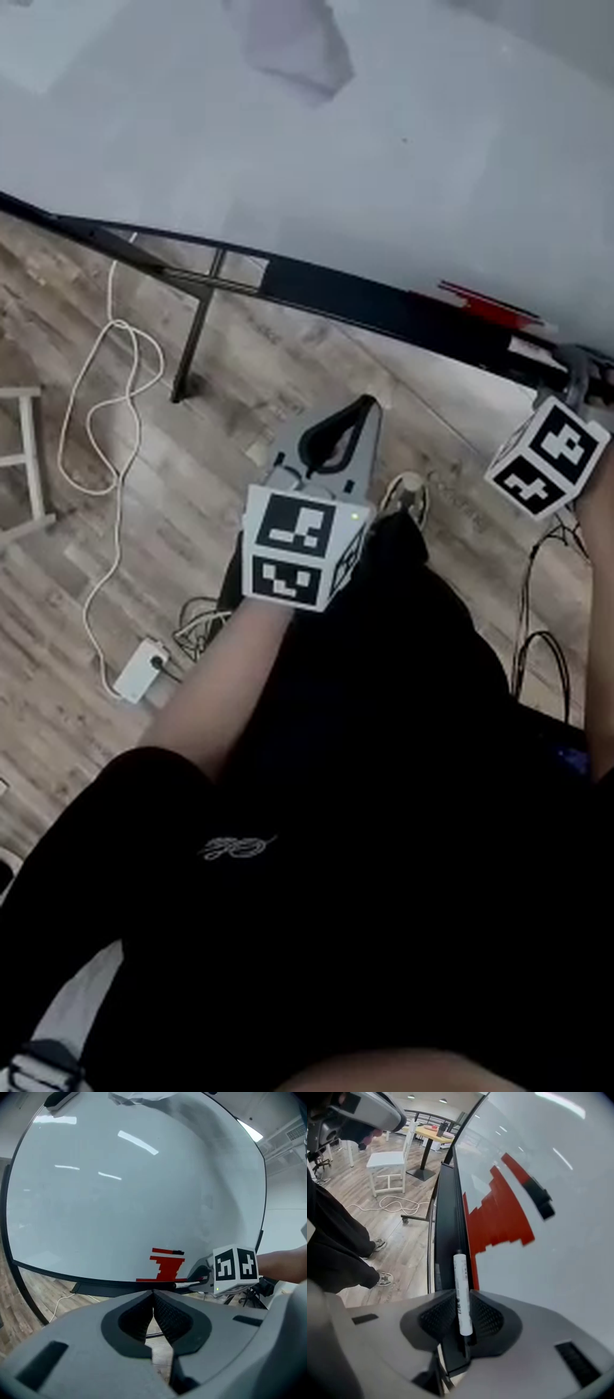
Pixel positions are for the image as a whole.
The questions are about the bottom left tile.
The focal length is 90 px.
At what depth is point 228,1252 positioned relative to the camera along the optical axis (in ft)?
0.483

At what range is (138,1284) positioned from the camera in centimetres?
24.1

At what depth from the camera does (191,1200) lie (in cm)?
20.4

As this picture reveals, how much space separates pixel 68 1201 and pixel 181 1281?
37.2 cm

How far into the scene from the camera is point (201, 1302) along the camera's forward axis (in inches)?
2.74

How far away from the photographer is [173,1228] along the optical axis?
0.710 feet

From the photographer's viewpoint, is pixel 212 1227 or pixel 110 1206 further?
pixel 212 1227

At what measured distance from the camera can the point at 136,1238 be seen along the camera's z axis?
0.658ft

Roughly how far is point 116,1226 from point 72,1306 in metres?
1.260

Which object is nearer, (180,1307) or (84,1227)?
(180,1307)

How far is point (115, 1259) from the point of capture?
0.203m

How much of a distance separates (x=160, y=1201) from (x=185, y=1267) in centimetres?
20.3

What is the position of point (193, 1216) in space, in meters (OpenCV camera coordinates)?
(0.104, -0.075, 0.220)

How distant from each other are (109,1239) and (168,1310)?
0.173 m

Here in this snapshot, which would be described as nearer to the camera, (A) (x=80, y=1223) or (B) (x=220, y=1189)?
(A) (x=80, y=1223)

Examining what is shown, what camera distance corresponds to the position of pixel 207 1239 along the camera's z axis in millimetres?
260

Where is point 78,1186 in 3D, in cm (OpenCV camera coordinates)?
(-14.9, -12.0, 13.0)

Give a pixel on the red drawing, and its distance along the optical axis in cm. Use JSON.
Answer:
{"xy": [167, 1265], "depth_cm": 24.7}
